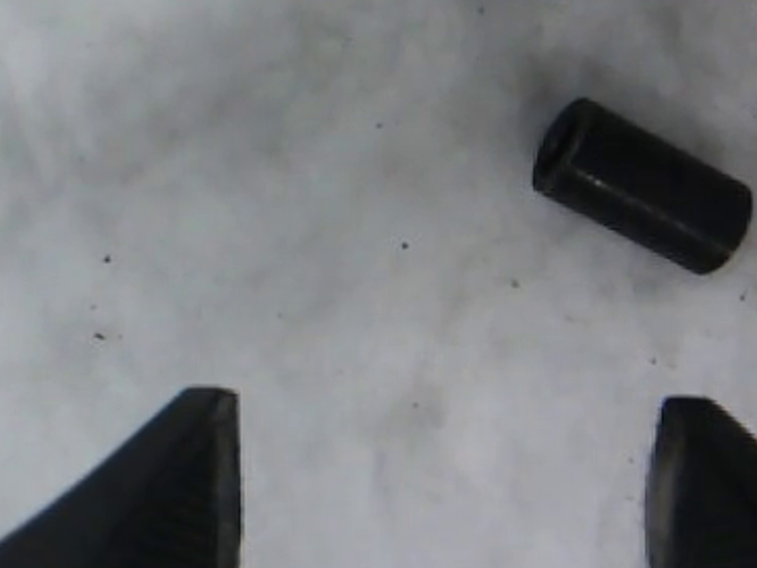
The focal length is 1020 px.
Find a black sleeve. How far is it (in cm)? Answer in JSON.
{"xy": [643, 181], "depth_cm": 16.1}
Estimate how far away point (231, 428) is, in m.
0.110
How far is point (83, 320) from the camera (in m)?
0.171
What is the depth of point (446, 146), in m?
0.171
